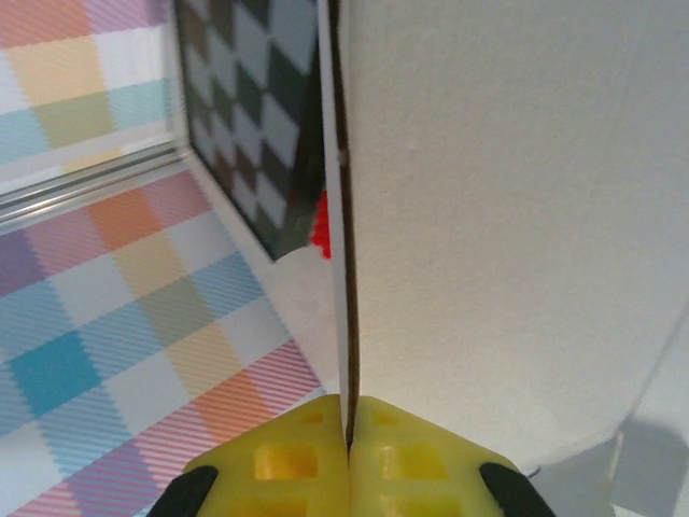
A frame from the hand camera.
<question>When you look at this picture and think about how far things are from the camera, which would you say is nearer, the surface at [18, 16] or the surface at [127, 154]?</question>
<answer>surface at [18, 16]</answer>
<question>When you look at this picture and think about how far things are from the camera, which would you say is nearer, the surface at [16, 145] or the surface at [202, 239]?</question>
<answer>surface at [16, 145]</answer>
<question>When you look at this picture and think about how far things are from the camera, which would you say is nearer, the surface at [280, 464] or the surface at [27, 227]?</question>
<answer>surface at [280, 464]</answer>
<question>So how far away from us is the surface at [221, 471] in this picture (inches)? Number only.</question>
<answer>2.5</answer>
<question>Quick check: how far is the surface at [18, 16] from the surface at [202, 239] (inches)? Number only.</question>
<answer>14.5</answer>
